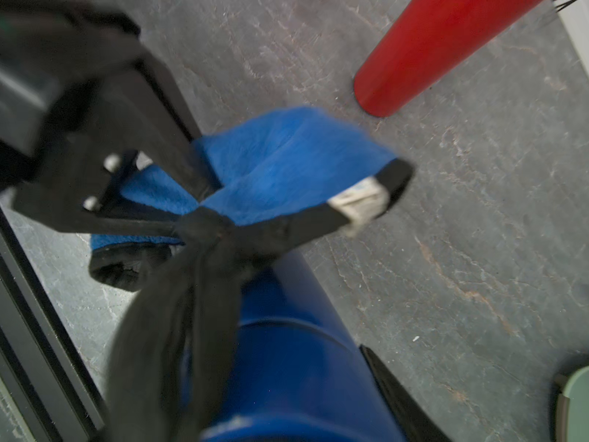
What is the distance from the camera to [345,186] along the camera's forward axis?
82 mm

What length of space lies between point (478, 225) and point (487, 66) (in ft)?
0.635

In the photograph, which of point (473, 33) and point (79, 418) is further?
point (79, 418)

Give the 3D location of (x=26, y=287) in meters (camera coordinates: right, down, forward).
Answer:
(-0.265, 0.061, 0.216)

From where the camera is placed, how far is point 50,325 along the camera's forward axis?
22.0 centimetres

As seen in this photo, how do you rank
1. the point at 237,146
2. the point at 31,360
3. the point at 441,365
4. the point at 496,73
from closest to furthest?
the point at 237,146
the point at 31,360
the point at 441,365
the point at 496,73

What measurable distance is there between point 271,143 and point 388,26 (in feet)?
1.023

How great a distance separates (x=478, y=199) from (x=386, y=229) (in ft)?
0.426

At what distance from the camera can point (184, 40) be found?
0.851 ft

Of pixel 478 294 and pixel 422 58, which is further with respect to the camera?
pixel 478 294

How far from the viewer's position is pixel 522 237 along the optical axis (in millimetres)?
350

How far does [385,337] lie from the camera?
0.302 metres

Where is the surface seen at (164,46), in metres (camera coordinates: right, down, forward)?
(-0.142, -0.177, 0.254)

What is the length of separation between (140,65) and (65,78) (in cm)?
4.4

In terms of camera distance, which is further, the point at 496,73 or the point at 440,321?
the point at 496,73

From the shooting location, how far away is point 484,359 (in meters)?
0.331

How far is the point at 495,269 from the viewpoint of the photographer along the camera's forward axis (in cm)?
33.9

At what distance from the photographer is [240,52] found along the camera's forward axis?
0.273m

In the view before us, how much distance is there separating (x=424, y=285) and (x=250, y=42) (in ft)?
1.097

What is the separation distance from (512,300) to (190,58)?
474 millimetres

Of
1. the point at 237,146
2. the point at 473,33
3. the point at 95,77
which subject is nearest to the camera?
the point at 95,77

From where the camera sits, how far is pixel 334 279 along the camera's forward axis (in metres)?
0.290

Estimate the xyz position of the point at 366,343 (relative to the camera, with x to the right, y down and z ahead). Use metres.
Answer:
(0.081, 0.132, 0.296)
